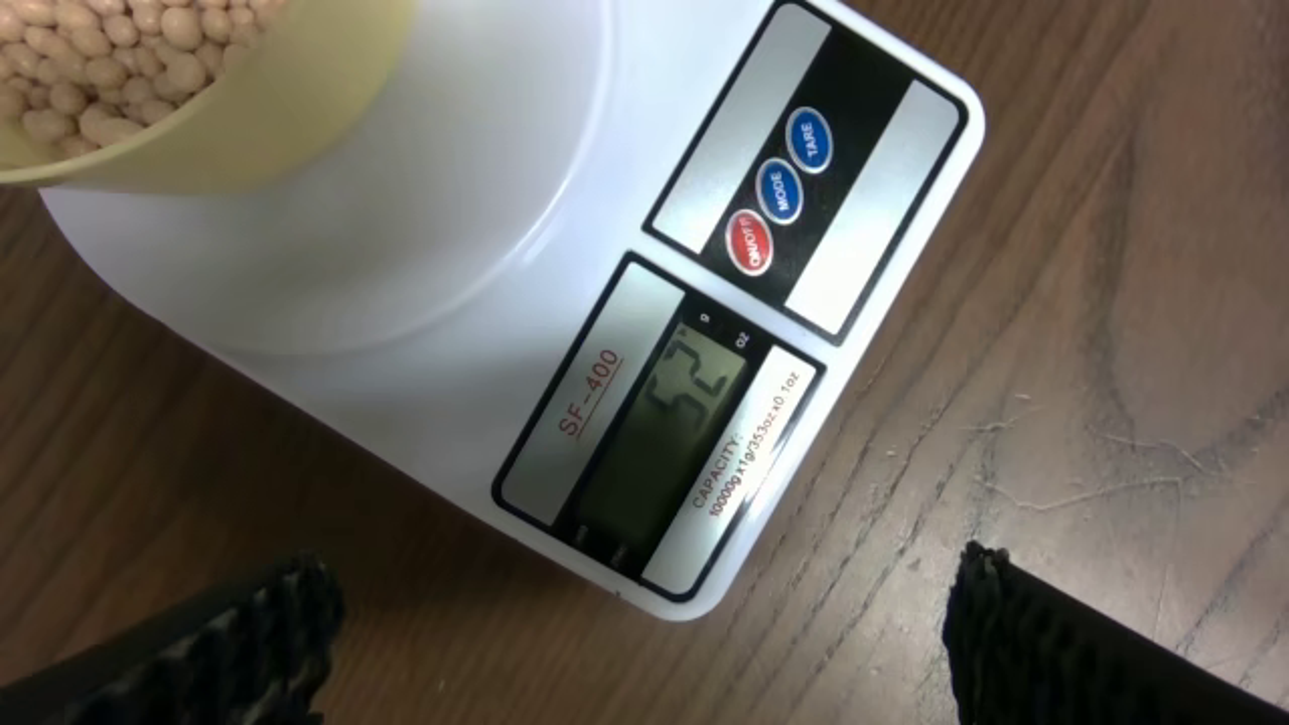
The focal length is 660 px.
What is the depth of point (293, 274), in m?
0.145
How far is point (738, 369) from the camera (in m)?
0.159
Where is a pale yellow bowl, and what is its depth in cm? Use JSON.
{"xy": [278, 109], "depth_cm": 11.6}
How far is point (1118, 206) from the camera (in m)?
0.172
